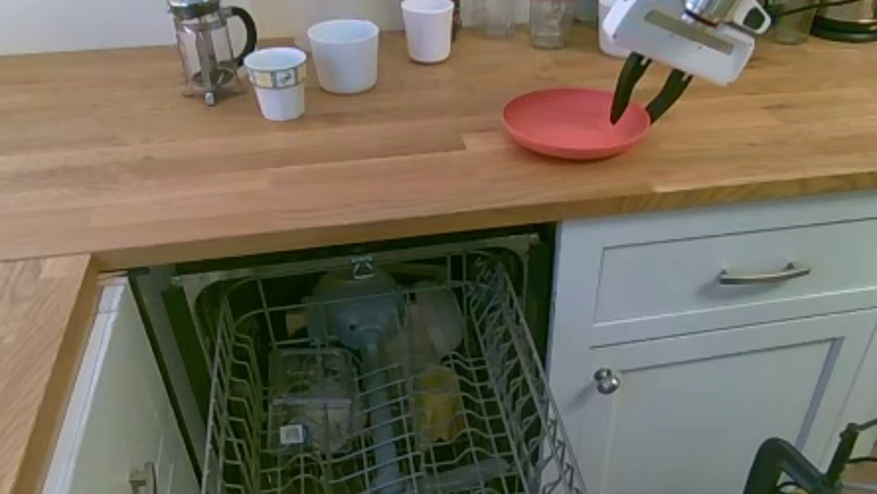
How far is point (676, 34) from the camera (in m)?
0.93
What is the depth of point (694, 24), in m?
0.93
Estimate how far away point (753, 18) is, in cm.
92.1
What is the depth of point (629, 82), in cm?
96.9
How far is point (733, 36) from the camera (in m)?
0.94
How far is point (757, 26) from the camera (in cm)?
92.9
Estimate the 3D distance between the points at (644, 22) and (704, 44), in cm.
9.1
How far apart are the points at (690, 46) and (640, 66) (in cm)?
6.3
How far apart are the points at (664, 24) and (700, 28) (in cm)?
4.9
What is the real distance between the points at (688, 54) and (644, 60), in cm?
5.5
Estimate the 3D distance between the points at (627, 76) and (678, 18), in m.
0.09
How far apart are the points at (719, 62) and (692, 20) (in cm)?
8.3
